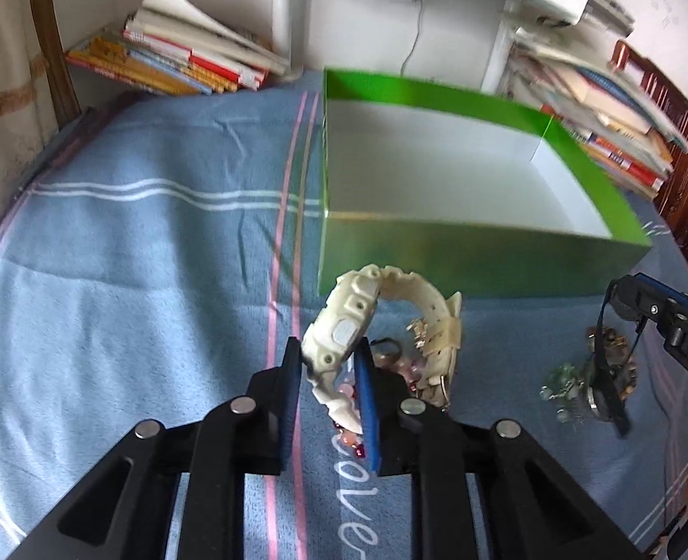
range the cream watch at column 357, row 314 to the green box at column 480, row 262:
4 inches
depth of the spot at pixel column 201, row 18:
9 inches
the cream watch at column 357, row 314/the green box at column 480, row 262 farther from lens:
the green box
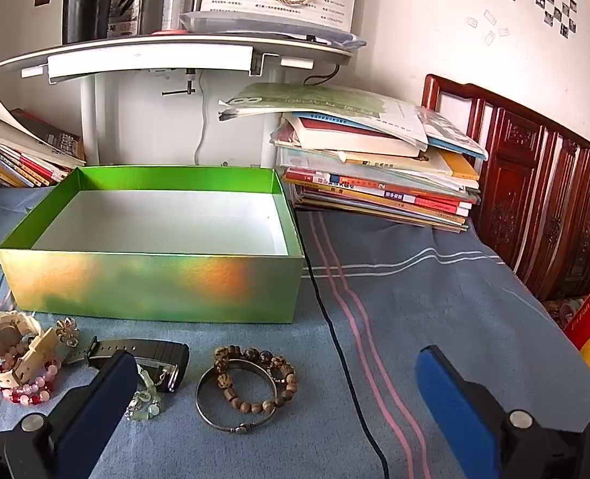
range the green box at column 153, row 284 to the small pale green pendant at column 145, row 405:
4 inches
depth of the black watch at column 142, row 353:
8 inches
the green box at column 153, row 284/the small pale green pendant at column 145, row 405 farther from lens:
the green box
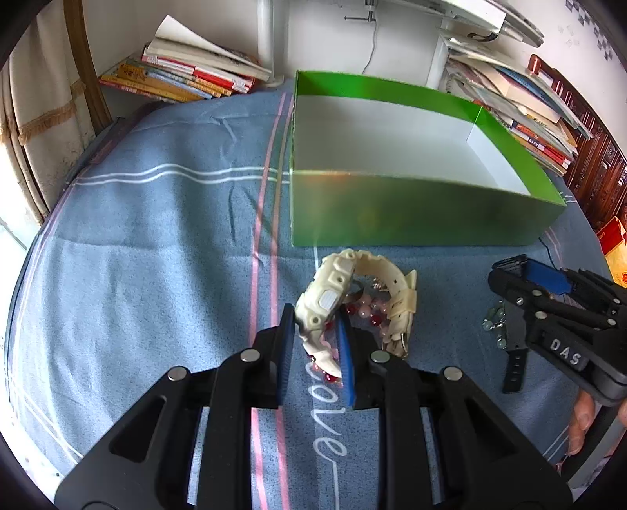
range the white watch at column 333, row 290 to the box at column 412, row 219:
3 inches
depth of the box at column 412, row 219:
6 inches
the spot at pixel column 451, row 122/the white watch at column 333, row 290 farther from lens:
the spot at pixel column 451, row 122
